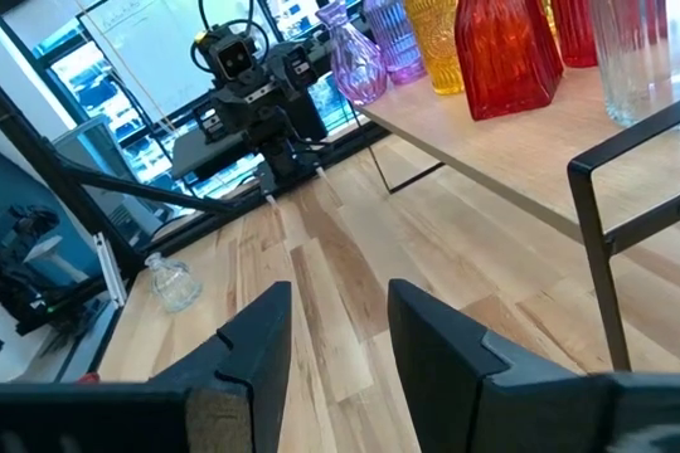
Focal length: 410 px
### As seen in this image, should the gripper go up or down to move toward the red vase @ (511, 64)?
Up

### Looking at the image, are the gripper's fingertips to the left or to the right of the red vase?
Left

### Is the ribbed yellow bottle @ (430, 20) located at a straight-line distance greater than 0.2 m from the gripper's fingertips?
Yep

